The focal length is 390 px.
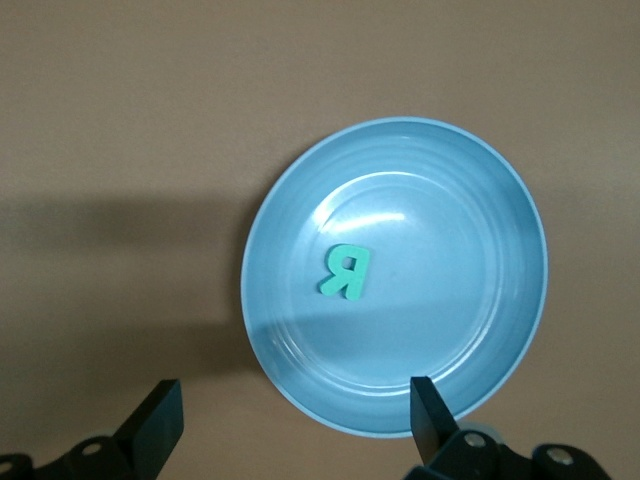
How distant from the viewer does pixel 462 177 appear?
0.25 meters

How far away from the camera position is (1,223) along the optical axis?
211mm

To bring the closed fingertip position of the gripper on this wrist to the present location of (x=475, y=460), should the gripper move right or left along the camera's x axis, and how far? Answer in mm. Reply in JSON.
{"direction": "right", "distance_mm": 49}

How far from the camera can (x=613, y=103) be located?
279 millimetres

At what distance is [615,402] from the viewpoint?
304mm

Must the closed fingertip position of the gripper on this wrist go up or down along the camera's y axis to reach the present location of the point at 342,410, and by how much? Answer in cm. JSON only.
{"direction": "down", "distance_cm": 4.6}

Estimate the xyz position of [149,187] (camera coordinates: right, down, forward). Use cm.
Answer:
(-10.0, -3.1, 22.4)

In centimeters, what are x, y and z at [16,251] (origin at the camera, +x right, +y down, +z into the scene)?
(-17.0, 0.6, 21.3)

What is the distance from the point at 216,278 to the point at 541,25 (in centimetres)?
27.5

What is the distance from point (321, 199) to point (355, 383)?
0.396 ft

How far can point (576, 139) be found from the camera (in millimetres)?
276

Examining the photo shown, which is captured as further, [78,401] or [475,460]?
[78,401]

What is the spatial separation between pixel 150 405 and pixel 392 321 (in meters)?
0.17

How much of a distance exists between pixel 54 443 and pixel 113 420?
0.03 meters

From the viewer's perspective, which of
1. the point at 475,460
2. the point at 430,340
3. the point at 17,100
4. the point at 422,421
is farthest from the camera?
the point at 430,340

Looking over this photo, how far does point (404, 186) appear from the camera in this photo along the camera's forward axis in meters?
0.25

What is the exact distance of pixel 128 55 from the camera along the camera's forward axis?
0.21 m

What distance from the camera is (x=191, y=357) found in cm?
23.7

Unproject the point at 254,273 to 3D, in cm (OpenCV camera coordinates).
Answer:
(-3.8, 1.8, 21.9)

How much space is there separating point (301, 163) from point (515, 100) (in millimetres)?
162

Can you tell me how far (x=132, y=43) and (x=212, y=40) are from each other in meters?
0.04

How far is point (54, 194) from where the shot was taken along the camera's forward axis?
0.704 feet

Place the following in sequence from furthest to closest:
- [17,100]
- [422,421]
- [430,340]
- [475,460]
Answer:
[430,340] → [17,100] → [422,421] → [475,460]

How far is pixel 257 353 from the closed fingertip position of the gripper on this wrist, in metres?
0.06

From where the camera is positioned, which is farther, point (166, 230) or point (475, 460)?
point (166, 230)

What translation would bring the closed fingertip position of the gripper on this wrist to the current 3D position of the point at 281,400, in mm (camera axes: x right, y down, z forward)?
(-16, 44, 87)

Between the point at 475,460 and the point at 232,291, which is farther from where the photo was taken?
the point at 232,291
